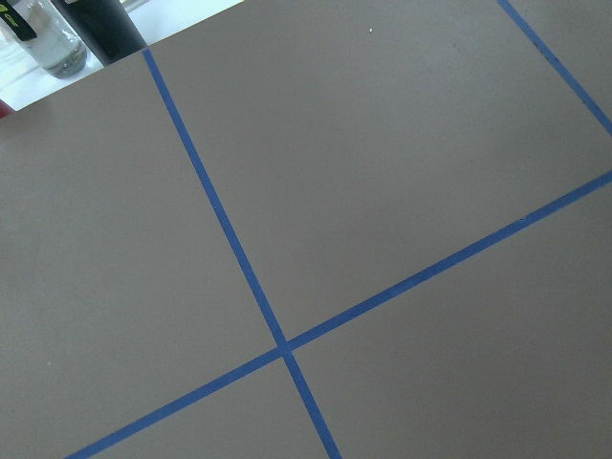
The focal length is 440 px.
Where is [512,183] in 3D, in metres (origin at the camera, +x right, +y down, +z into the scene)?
(0.209, -0.050, 0.453)

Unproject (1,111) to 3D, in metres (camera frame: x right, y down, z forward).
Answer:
(-0.396, -0.157, 0.574)

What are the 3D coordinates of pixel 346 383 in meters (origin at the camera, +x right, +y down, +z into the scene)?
(0.037, 0.141, 0.414)

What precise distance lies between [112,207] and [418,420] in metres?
0.384

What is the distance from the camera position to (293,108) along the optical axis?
506 millimetres

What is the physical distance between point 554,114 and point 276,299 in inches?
13.80

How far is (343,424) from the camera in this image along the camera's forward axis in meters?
0.405

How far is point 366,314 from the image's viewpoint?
0.430m

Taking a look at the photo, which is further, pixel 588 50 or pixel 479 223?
pixel 588 50

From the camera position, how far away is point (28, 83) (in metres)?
0.670

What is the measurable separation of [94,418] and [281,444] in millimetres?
185

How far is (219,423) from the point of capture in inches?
16.38

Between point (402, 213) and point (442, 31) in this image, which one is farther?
point (442, 31)

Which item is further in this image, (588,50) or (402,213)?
(588,50)

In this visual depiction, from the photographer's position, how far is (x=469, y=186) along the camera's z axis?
0.456 metres

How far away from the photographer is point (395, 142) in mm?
480

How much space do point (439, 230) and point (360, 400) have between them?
0.592 feet

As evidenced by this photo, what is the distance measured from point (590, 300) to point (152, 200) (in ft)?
1.483

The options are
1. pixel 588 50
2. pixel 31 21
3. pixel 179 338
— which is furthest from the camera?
pixel 31 21

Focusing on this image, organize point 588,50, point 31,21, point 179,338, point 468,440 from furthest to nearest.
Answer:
point 31,21 > point 588,50 > point 179,338 > point 468,440

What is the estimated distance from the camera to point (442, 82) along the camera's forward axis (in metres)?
0.496

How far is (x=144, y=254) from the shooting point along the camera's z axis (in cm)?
47.3

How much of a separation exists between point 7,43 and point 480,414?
83.2 centimetres
